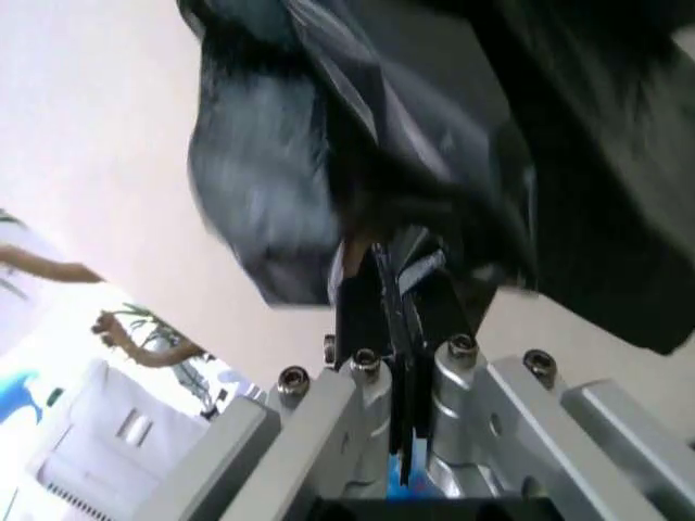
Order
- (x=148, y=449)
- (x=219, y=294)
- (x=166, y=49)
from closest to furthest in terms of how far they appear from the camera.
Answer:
(x=166, y=49) < (x=219, y=294) < (x=148, y=449)

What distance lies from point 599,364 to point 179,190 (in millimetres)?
559

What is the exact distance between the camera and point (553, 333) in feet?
1.39

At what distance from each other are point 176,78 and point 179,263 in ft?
0.74

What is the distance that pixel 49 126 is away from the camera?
0.47m

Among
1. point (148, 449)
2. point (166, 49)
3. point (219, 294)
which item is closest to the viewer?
point (166, 49)

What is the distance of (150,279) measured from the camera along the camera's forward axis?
1.901 ft

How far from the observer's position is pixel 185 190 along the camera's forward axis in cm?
46.7

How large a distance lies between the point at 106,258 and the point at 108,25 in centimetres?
30.9

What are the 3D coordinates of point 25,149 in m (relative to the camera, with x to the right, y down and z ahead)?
(-0.464, -0.125, 0.507)

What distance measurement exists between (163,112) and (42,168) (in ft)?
0.84

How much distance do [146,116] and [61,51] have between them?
108 mm

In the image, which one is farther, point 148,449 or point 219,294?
point 148,449

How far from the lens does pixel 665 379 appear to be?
16.25 inches

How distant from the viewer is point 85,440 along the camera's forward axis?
3.374 feet

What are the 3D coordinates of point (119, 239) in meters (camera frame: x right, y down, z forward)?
(-0.353, -0.029, 0.549)

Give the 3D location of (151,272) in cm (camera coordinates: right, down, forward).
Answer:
(-31.4, 1.1, 57.0)

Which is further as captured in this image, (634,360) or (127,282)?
(127,282)

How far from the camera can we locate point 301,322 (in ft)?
1.76

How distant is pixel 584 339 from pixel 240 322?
1.586ft

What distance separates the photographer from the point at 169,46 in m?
0.37

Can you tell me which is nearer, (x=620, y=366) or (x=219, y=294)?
(x=620, y=366)

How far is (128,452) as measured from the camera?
1.06 meters
